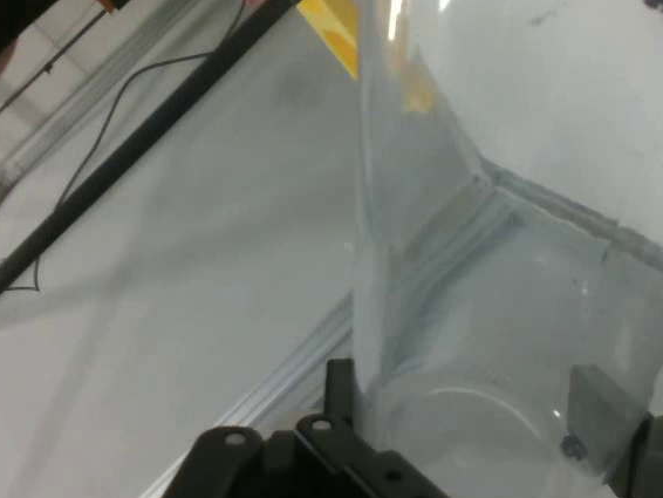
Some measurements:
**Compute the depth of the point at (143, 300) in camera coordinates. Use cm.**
It's roughly 163.5 centimetres from the lens.

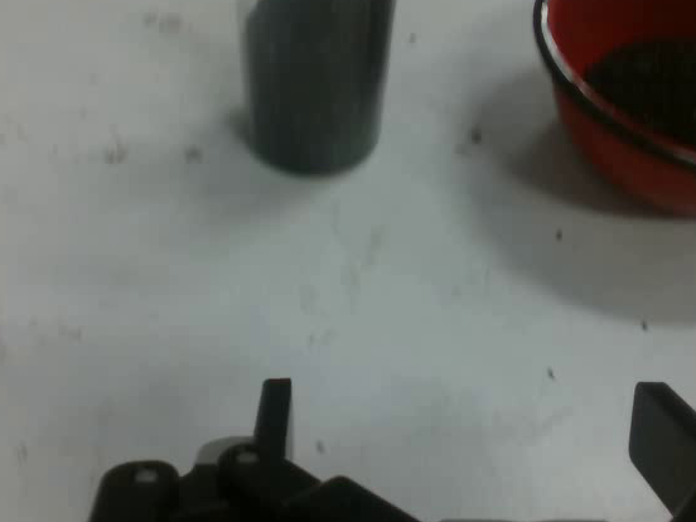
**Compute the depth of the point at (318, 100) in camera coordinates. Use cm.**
It's roughly 30.5 centimetres from the lens.

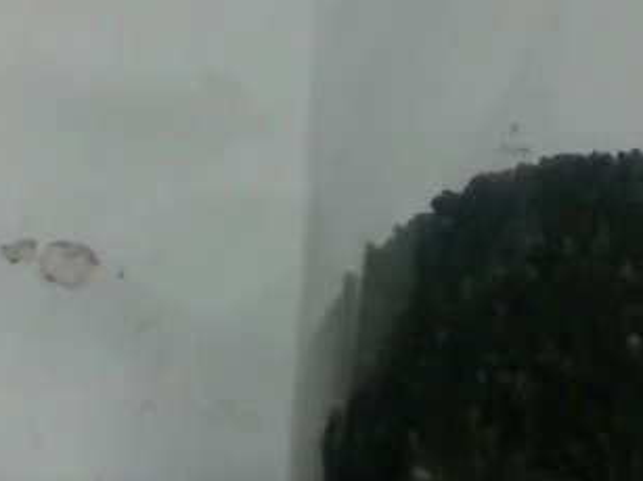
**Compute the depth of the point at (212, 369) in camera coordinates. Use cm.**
It's roughly 23.6 centimetres from the lens.

